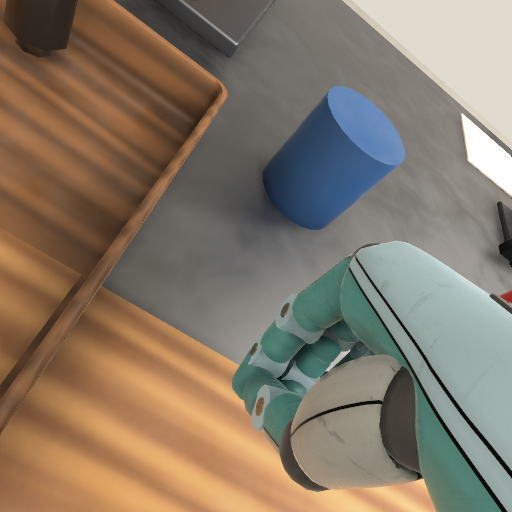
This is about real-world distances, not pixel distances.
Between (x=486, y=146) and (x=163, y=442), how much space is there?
2.548ft

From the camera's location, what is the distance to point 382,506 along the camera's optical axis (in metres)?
0.267

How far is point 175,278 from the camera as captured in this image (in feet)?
0.908

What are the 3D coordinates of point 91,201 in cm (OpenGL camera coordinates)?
(-10.1, 3.3, -26.5)

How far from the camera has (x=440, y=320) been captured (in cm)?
9.4

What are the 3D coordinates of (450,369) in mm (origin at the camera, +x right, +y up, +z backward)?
(37, -22, -82)

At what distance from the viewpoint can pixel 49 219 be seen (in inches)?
9.59

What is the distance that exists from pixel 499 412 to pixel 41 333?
201 mm

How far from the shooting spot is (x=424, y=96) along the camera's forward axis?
744mm

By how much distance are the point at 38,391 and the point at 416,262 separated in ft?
0.573

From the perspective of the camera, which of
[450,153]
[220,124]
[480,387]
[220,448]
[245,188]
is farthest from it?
[450,153]

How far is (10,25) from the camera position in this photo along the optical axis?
23.8cm

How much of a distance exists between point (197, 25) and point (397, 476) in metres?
0.450

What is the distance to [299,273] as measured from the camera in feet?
1.124

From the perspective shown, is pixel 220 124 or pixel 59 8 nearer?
pixel 59 8

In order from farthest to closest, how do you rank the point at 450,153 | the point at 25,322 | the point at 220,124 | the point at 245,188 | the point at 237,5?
1. the point at 450,153
2. the point at 237,5
3. the point at 220,124
4. the point at 245,188
5. the point at 25,322

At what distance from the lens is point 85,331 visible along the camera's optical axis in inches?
8.77

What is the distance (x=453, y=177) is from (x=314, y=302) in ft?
1.815

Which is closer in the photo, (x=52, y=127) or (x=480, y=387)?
(x=480, y=387)

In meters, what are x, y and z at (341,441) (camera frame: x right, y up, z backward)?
(0.020, -0.042, -0.098)

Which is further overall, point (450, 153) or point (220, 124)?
point (450, 153)

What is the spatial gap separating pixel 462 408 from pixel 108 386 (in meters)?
0.182

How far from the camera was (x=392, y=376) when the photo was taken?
0.311 feet
